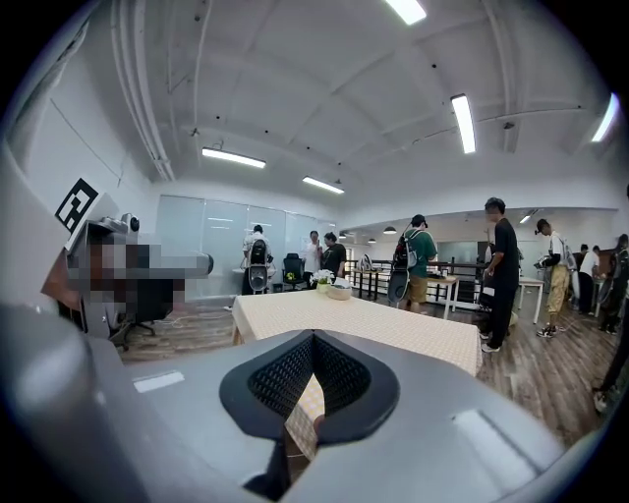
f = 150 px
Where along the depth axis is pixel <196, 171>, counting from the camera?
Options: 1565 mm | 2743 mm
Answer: 2743 mm
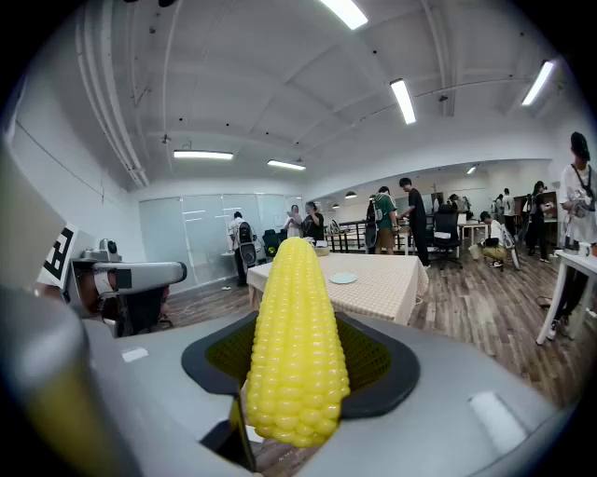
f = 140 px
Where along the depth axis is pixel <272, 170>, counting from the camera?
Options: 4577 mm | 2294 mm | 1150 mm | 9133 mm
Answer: 4577 mm
